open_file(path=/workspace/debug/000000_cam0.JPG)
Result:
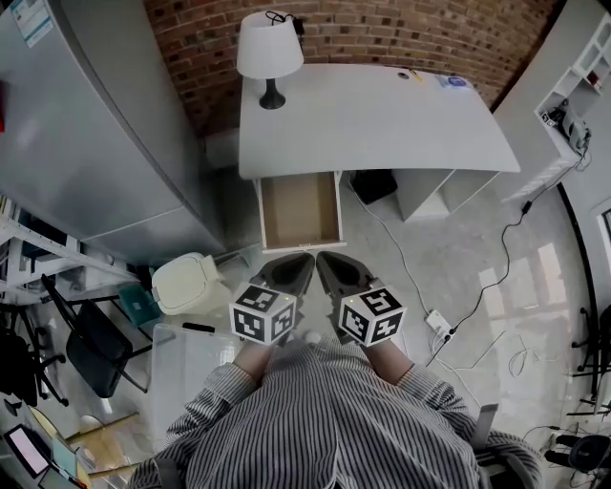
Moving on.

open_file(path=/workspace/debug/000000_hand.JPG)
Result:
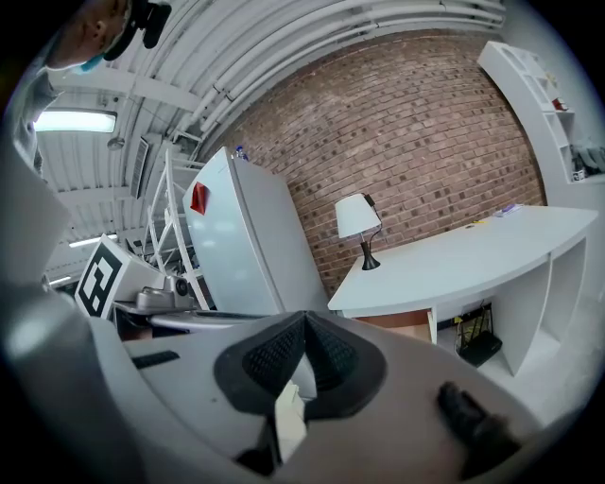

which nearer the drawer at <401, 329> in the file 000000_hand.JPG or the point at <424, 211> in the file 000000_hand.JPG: drawer at <401, 329> in the file 000000_hand.JPG
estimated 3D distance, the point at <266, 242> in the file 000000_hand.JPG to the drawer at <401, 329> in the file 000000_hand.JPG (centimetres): 70.0
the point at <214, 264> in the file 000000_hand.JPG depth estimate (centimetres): 69.8
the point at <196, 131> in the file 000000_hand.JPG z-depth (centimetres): 127.9
